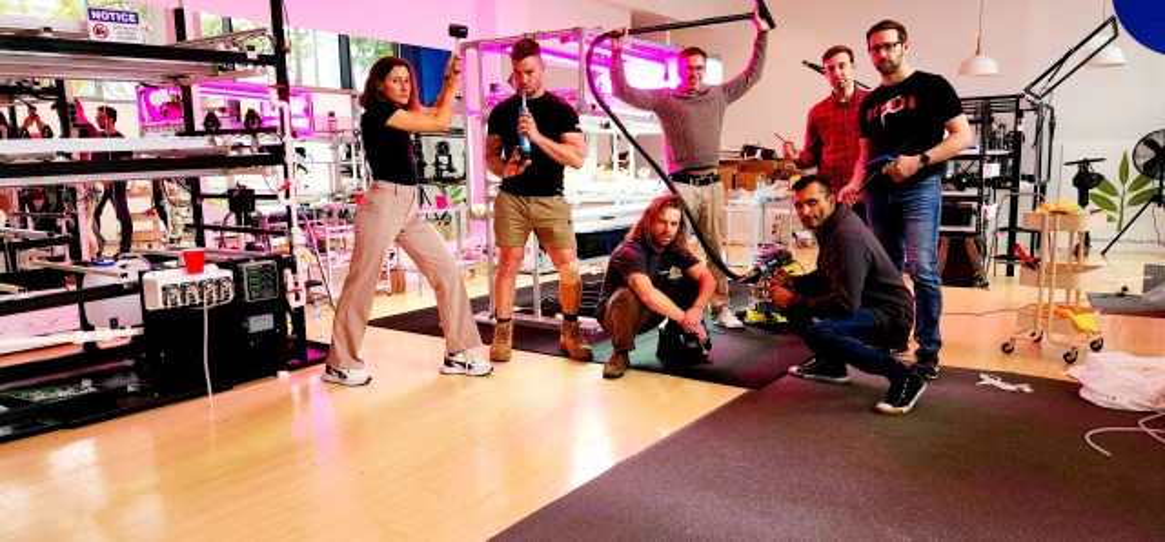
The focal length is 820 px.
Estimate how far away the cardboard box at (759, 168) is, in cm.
702.7
